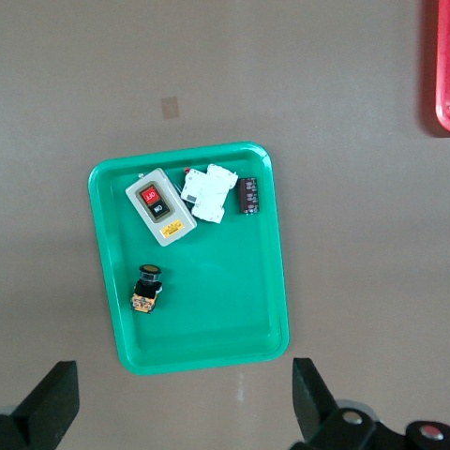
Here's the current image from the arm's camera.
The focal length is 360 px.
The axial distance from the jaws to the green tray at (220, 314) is 40 cm.
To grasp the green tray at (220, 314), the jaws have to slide right.
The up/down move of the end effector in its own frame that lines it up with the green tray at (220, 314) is 11 cm down.
